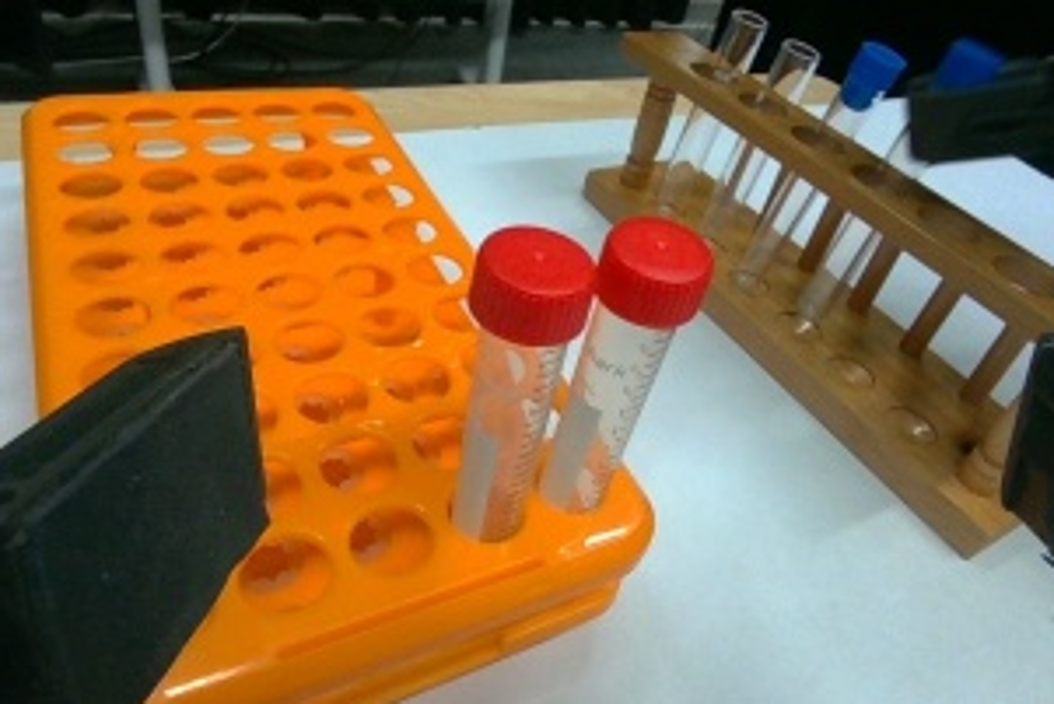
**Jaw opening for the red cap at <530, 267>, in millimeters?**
About 19mm.

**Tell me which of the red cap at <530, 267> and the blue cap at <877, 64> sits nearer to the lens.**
The red cap.

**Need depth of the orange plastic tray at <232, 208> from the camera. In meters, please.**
About 0.248m.

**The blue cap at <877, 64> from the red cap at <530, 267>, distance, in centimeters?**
About 19.5cm.

